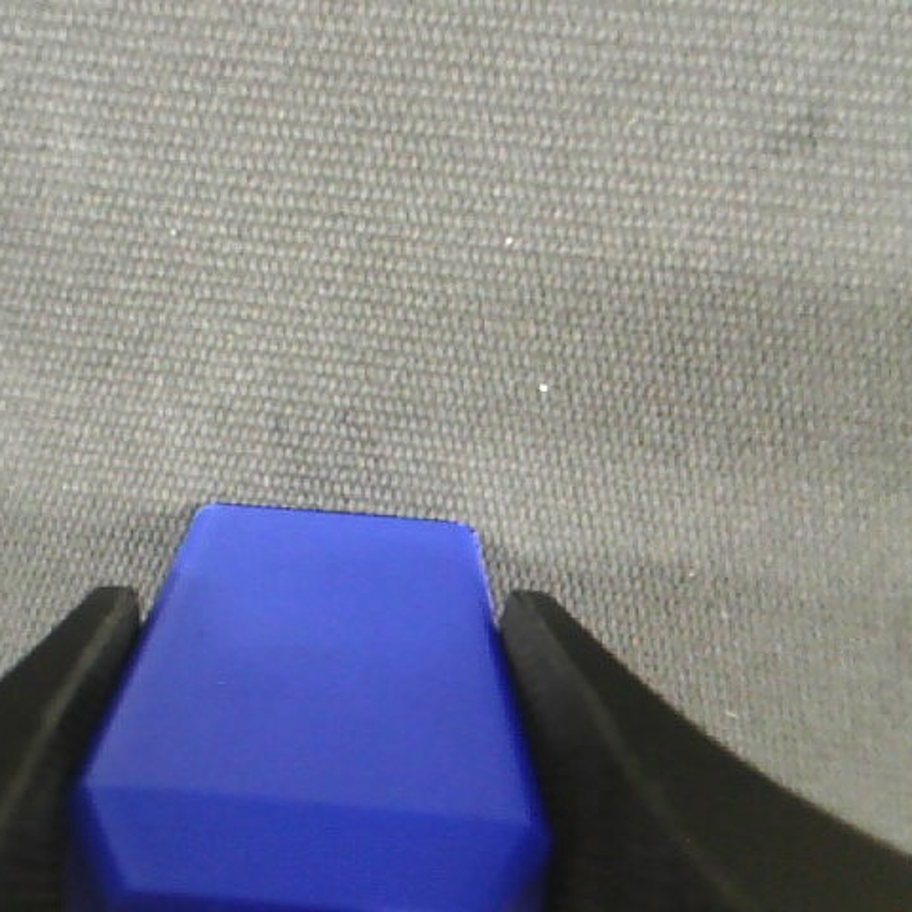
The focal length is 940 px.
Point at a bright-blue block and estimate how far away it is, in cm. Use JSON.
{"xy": [310, 745], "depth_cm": 8.6}
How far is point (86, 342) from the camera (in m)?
0.164
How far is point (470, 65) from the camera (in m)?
0.152
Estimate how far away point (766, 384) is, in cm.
15.7
